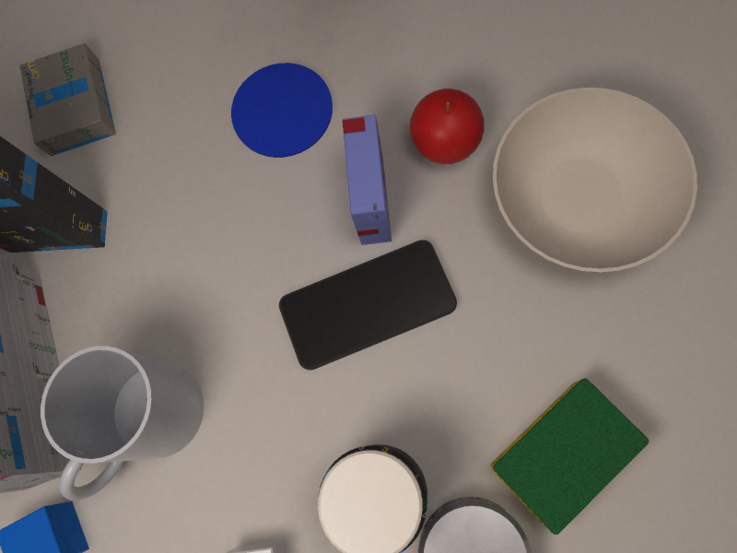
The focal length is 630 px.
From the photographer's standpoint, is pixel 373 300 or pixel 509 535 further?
pixel 373 300

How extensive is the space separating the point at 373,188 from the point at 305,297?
12.3 cm

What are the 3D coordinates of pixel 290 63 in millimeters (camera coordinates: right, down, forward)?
(-77, -211, 626)

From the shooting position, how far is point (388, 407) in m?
0.538

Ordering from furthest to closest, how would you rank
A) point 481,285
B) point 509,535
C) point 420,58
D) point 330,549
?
point 420,58
point 481,285
point 330,549
point 509,535

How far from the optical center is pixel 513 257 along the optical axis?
0.560 m

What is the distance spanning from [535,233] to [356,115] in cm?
20.5

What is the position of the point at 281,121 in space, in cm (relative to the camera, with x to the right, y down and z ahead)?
(-8.4, -15.0, 61.1)

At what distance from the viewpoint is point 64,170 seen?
62.5 cm

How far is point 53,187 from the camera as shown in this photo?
521 mm

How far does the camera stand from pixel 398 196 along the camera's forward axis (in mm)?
585

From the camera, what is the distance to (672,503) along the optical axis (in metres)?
0.499

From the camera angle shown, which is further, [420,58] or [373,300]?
[420,58]

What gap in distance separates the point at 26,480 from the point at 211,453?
0.143 meters

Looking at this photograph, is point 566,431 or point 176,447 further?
point 176,447

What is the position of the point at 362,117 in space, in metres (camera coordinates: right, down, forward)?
(-0.005, -0.130, 0.516)

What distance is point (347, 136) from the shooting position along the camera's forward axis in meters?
0.513

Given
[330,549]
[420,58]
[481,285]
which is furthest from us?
[420,58]

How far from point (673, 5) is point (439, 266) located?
0.343 meters

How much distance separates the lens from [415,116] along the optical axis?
0.549m

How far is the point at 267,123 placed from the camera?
0.612 metres

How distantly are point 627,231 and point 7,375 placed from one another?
20.53 inches

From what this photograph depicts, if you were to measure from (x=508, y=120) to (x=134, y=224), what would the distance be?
36.7 centimetres
